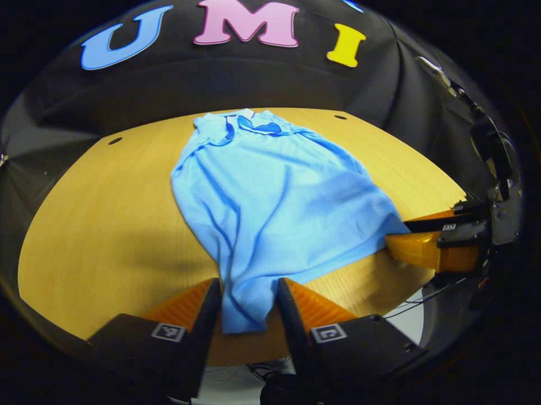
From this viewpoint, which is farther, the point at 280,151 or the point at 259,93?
the point at 259,93

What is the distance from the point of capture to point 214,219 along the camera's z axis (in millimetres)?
193

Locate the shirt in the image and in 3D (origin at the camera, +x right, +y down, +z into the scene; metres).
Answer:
[274,192], at (0.005, -0.015, 0.231)

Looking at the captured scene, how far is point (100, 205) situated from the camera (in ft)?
0.629

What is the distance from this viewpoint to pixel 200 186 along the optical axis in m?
0.236

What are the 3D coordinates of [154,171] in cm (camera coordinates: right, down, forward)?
(-19.8, -6.3, 26.2)

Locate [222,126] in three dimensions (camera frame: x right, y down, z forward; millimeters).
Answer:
(-117, -223, 414)

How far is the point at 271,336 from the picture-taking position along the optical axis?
104mm

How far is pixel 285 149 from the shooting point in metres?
0.323

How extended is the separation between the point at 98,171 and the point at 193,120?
35.3 centimetres

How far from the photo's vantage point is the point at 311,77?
0.530 m

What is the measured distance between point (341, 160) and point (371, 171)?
0.230 feet

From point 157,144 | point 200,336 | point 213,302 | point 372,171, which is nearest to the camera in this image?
point 200,336

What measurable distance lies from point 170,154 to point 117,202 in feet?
0.513

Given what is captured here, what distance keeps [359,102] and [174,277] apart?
96.0 cm

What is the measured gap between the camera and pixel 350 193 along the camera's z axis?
21.8 cm

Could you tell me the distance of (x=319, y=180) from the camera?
0.244 meters

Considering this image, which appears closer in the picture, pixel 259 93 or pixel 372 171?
pixel 372 171
